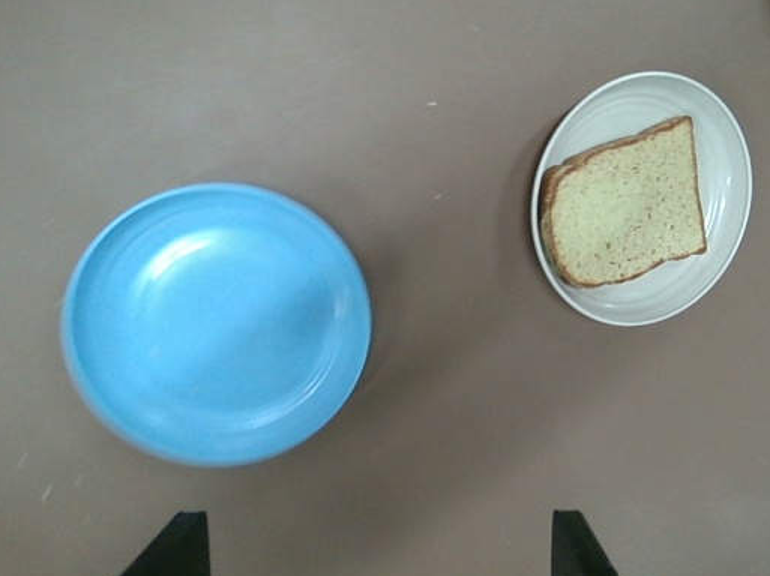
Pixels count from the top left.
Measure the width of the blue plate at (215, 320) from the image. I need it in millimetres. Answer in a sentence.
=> The breadth of the blue plate at (215, 320) is about 200mm.
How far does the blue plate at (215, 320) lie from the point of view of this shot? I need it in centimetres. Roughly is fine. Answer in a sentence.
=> The camera is separated from the blue plate at (215, 320) by 41cm.
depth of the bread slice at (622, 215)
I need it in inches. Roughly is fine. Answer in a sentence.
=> The bread slice at (622, 215) appears at a camera distance of 18in.
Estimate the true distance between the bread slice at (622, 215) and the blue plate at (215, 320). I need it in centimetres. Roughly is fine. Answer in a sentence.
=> The bread slice at (622, 215) and the blue plate at (215, 320) sit about 31cm from each other.
